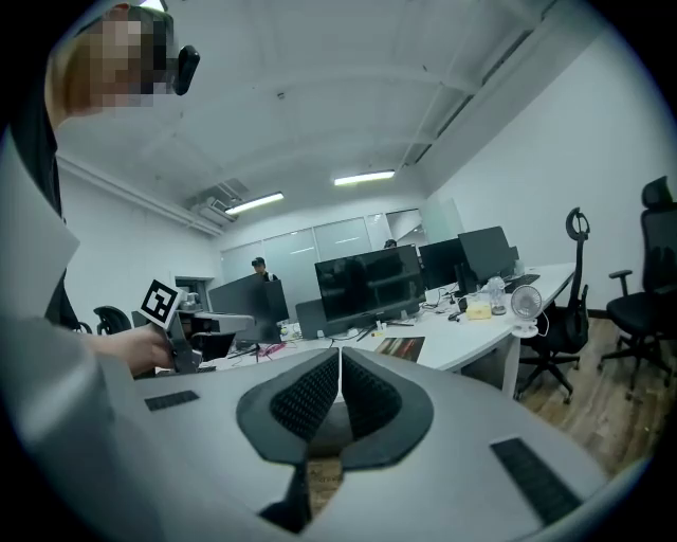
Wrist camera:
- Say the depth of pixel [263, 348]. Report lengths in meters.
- 0.875 m
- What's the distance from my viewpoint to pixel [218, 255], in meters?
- 3.296 m
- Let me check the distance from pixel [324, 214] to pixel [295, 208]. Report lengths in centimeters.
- 67.6 cm
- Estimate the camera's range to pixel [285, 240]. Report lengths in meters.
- 3.365 m
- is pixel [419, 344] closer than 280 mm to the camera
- nope
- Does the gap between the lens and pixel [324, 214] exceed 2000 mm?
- yep
